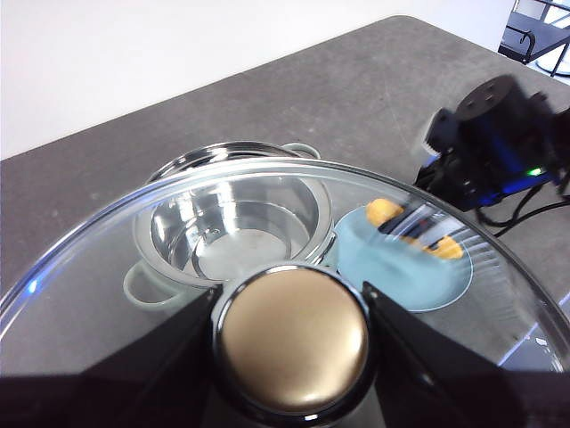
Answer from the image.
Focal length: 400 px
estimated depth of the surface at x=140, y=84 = 33.0 in.
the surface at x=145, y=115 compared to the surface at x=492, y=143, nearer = The surface at x=492, y=143.
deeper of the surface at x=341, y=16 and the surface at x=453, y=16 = The surface at x=453, y=16.
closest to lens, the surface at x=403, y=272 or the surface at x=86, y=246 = The surface at x=86, y=246.
